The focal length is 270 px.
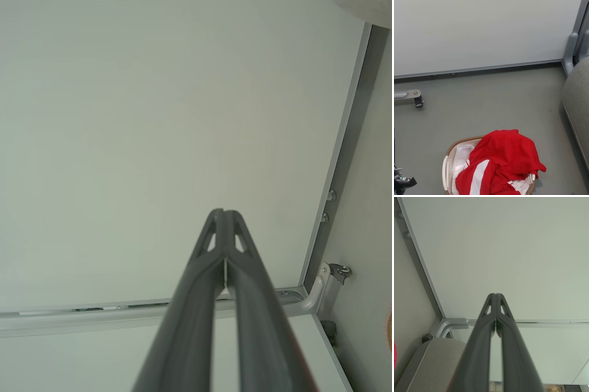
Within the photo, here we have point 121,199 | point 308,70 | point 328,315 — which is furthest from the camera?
point 328,315

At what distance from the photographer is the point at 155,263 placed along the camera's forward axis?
37.17 inches

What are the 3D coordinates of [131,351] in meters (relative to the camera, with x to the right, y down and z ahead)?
(-0.214, 0.517, 0.865)

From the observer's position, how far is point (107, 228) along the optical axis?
0.853m

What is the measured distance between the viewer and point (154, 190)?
2.633 ft

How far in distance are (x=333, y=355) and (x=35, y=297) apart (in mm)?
1059

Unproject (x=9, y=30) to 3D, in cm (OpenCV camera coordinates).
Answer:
(-38.6, -34.2, 58.9)

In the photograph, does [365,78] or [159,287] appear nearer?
[365,78]

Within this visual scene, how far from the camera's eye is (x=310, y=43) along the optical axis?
631 mm

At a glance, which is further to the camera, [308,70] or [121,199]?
[121,199]

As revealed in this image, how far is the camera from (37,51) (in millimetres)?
611

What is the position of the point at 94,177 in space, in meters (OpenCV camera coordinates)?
(-0.276, -0.050, 0.767)

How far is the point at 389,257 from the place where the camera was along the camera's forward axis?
25.56 inches

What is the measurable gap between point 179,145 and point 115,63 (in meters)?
0.238

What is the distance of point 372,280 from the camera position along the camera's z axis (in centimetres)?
71.4

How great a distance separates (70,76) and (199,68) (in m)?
0.294

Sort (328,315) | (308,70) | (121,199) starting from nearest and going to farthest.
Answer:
(308,70) < (121,199) < (328,315)

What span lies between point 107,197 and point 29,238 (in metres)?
0.291

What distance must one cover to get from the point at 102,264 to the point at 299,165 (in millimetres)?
727

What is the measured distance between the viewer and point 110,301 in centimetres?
102.7

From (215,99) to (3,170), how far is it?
58.2 cm

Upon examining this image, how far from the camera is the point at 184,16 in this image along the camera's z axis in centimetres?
60.9

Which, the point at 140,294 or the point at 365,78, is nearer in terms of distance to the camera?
the point at 365,78
